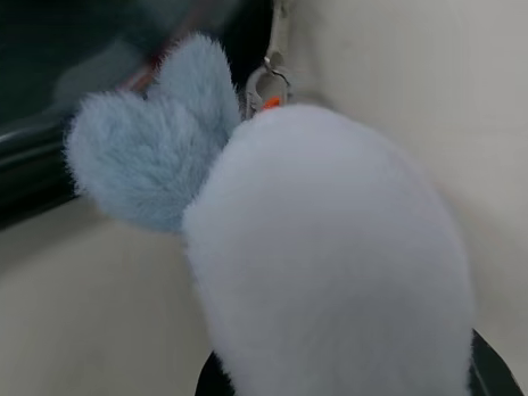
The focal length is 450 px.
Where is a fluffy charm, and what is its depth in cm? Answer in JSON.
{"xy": [328, 258], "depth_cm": 5.8}
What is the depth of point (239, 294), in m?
0.060
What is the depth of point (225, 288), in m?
0.061
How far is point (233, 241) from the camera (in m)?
0.061
